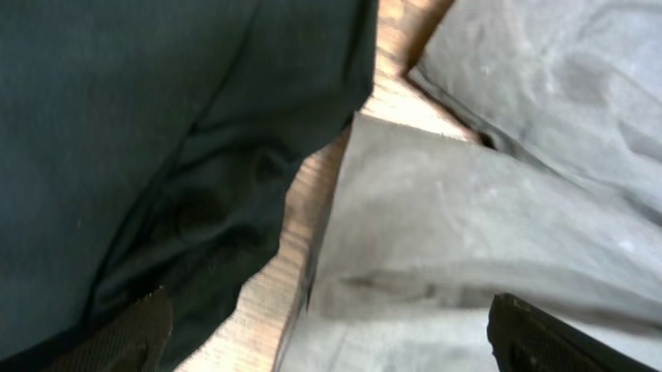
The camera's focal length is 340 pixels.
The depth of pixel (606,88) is 178mm.
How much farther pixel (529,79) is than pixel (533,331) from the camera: 100mm.
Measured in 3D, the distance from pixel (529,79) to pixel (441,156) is 61mm.
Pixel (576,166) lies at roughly 184mm from the camera.
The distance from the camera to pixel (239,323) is 184mm.
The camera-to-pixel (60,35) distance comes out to 133mm.
